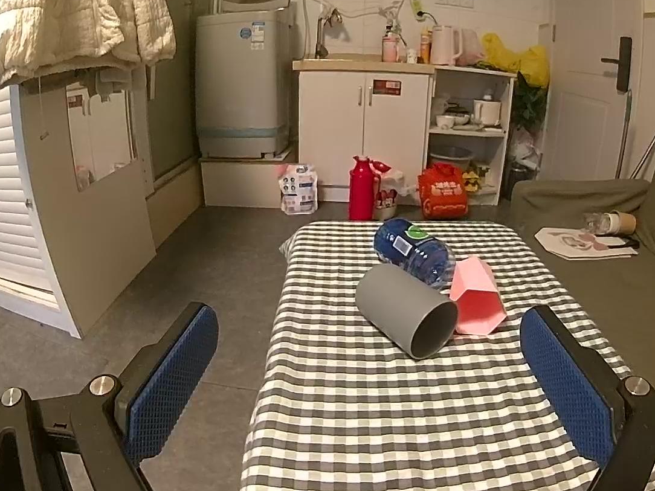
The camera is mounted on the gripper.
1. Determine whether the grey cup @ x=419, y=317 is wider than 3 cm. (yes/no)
yes
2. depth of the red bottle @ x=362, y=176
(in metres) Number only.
1.713
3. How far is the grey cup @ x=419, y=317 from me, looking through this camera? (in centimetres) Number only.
34.2
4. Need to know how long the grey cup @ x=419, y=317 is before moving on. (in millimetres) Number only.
119
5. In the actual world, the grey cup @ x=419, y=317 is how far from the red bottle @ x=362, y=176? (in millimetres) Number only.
1392
